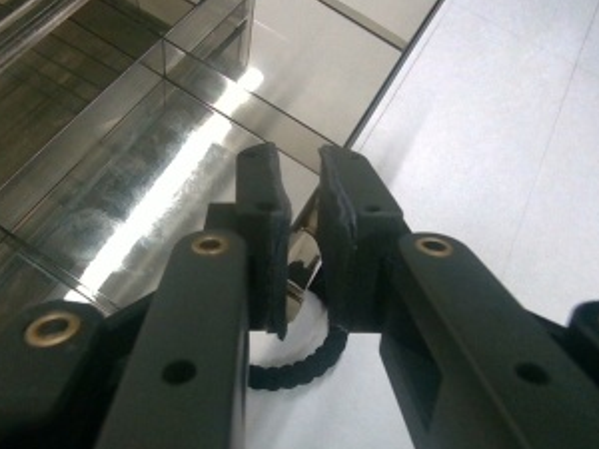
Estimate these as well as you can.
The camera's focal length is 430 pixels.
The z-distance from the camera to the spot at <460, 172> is 23.9 centimetres.
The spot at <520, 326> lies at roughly 6.3 centimetres from the camera.
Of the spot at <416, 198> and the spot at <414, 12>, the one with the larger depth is the spot at <414, 12>.
